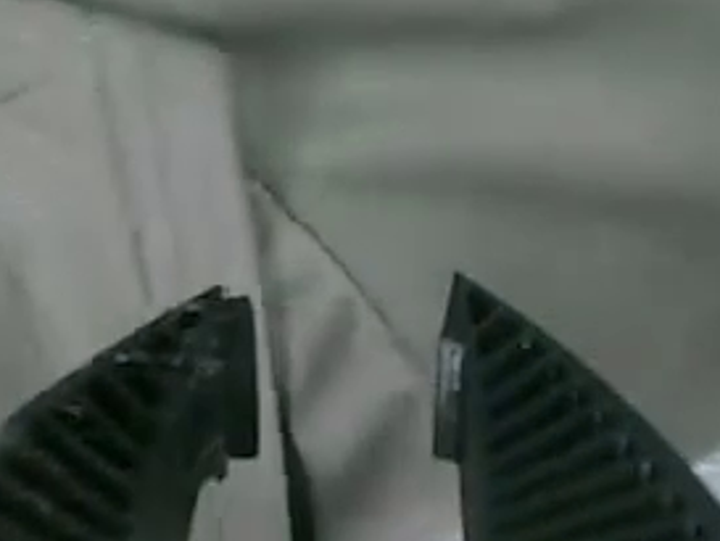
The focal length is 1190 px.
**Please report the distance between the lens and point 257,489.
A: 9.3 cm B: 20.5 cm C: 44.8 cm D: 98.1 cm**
B

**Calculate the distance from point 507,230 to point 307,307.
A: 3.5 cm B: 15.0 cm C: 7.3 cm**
A

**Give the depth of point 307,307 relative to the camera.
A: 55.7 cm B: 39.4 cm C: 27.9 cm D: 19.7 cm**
D

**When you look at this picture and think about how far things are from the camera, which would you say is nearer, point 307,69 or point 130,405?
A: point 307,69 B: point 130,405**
B

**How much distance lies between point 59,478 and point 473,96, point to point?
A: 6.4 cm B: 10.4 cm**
B

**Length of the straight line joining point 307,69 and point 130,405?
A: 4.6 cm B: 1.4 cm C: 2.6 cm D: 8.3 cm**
D

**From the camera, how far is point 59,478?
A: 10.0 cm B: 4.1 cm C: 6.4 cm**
A

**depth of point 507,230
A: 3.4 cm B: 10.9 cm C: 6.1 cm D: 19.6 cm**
D

